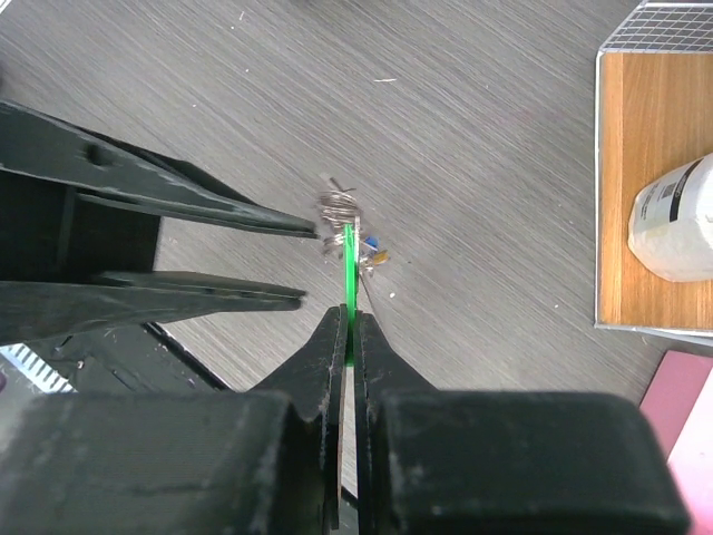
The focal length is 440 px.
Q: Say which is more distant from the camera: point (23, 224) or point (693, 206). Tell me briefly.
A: Depth comparison of point (23, 224) and point (693, 206): the farther is point (693, 206).
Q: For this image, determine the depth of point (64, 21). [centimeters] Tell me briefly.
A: From the lens, point (64, 21) is about 51.7 centimeters away.
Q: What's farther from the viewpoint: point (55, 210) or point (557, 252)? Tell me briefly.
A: Between point (55, 210) and point (557, 252), the object deeper in the scene is point (557, 252).
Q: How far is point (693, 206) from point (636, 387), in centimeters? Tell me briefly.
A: The actual distance between point (693, 206) and point (636, 387) is close to 20.0 centimeters.
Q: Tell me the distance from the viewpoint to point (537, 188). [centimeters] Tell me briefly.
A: From where the picture was taken, point (537, 188) is about 46.7 centimeters away.
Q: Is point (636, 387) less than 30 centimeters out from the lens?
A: No.
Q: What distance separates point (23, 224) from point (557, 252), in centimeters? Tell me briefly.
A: The vector from point (23, 224) to point (557, 252) has a length of 45.2 centimeters.
